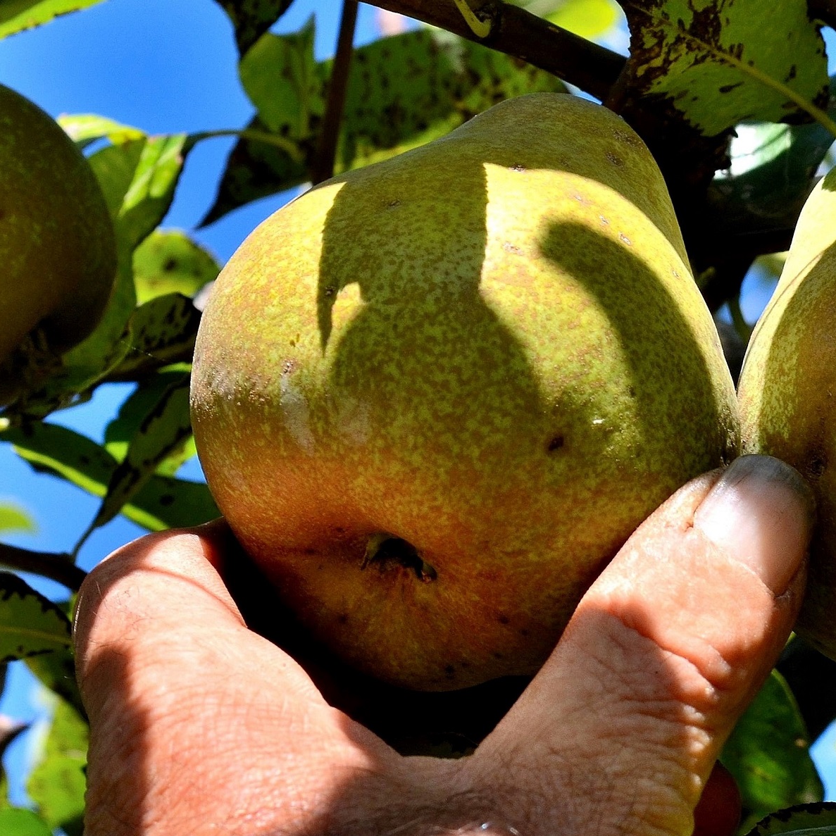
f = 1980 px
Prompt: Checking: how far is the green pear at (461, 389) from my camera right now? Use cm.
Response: 24.2 cm

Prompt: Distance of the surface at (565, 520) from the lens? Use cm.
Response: 24.6 cm

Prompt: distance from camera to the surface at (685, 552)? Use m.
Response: 0.238 m

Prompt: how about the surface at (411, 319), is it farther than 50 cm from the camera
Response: No

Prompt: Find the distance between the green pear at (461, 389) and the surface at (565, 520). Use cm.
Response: 2.1 cm

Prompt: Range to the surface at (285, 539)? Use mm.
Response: 262 mm

